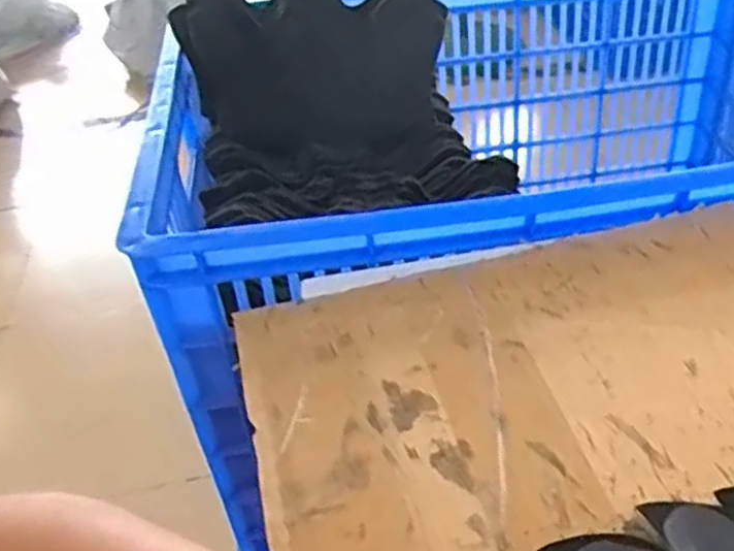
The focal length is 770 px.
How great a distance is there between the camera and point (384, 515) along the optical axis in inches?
14.36

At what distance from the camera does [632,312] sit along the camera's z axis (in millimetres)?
452

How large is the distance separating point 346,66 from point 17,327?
3.897ft

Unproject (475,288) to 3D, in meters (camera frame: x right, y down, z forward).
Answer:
(0.070, 0.008, 0.486)

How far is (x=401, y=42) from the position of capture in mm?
849

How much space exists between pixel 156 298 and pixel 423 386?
211 mm

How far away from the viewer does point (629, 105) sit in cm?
99.8

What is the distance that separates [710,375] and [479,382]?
12.7cm

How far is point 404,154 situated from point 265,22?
205mm

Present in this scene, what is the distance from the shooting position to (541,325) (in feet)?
1.49

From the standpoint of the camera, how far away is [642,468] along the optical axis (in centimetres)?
36.6

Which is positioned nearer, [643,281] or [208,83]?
[643,281]

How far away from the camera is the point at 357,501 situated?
0.37 metres

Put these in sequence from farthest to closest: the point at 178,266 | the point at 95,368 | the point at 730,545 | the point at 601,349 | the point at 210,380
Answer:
1. the point at 95,368
2. the point at 210,380
3. the point at 178,266
4. the point at 601,349
5. the point at 730,545

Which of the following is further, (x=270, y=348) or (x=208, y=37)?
(x=208, y=37)

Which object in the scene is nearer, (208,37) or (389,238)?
(389,238)

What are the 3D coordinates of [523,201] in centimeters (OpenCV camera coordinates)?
(10.9, -5.1, 52.4)

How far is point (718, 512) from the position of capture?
1.118 feet

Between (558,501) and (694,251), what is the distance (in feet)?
0.73

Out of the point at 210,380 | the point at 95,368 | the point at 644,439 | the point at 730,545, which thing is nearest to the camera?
the point at 730,545

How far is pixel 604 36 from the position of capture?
940 mm

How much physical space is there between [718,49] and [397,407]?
785mm

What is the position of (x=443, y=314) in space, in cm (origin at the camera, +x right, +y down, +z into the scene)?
(4.8, 2.4, 46.9)
